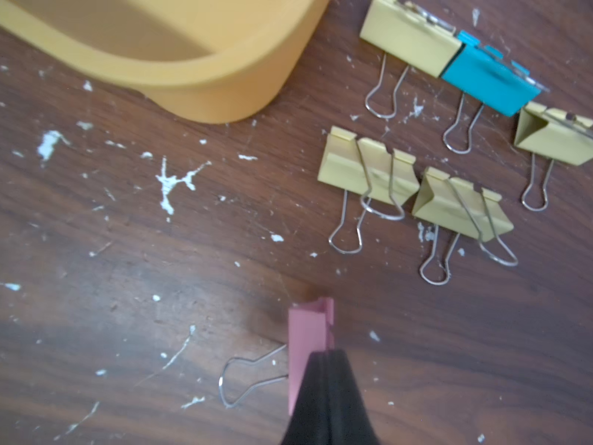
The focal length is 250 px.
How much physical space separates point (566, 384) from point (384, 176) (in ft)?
0.63

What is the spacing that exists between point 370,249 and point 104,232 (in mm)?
144

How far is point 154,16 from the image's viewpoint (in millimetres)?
137

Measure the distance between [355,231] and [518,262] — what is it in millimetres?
114

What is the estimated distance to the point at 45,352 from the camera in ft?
0.44

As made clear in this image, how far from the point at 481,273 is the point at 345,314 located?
0.306 ft

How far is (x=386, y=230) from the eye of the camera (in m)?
0.15

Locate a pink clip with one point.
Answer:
(307, 332)

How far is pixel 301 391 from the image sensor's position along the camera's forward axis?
7.0 cm

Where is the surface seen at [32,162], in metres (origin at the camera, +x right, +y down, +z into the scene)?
(-0.131, -0.028, 0.134)

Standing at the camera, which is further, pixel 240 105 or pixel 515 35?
pixel 515 35

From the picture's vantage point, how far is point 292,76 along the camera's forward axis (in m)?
0.14

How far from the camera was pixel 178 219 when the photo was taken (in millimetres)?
139

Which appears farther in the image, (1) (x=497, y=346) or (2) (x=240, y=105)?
(1) (x=497, y=346)

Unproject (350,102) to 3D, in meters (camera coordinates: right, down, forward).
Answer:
(0.033, -0.066, 0.146)

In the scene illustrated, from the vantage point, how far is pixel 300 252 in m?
0.14

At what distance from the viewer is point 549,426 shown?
0.16 m

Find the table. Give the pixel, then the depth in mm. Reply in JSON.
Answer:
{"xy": [83, 289], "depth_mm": 136}
